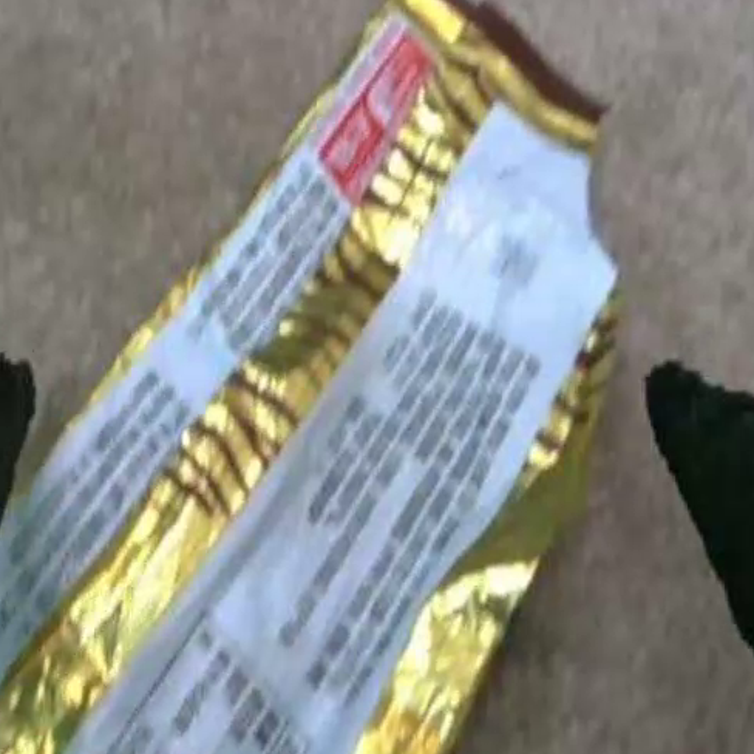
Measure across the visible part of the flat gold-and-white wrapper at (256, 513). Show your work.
Actual size ~ 7.9 cm
Endpoints: (71, 422), (502, 634)
Size in pixels = sqrt((502 - 71)**2 + (634 - 422)**2) = 480 px
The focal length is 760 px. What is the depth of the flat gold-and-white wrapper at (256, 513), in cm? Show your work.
Depth = focal length * actual size / size in pixels = 760 * 7.9 / 480 = 12.5 cm
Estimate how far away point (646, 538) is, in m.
0.143
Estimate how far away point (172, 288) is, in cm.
14.9
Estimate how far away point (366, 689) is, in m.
0.120
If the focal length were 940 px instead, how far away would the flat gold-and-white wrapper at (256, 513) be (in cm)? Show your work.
Depth = focal length * actual size / size in pixels = 940 * 7.9 / 480 = 15.5 cm
